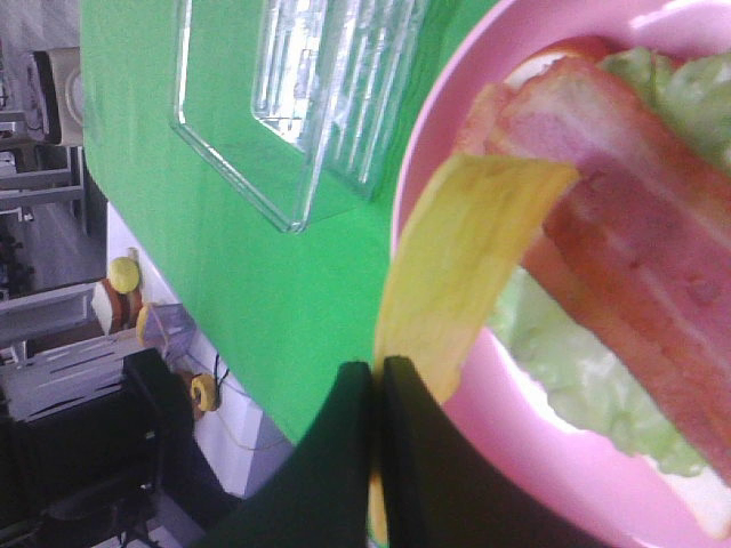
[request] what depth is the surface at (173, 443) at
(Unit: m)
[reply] Roughly 0.491 meters from the viewpoint.
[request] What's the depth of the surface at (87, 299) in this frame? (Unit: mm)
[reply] The camera is 1470 millimeters from the surface at (87, 299).
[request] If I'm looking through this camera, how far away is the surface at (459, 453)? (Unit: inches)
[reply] The depth is 3.2 inches.
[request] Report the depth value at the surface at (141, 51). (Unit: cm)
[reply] Estimated at 50.1 centimeters.
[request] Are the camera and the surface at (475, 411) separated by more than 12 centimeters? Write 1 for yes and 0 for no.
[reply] 1
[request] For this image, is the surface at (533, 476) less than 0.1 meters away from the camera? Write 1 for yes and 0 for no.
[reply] 0
